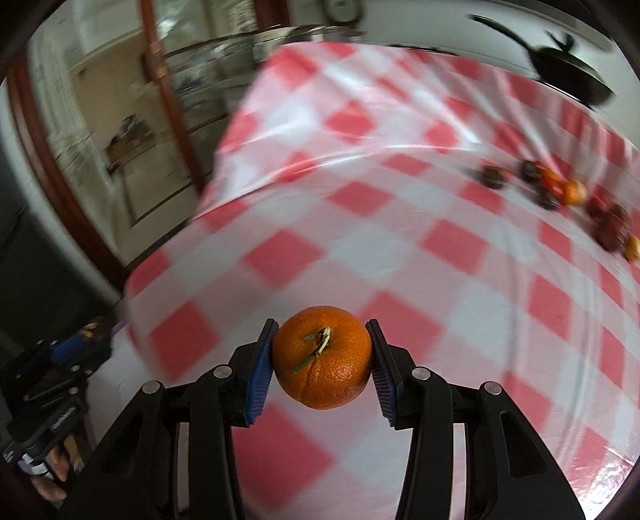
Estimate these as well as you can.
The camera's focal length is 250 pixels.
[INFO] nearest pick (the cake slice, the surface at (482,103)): not in frame
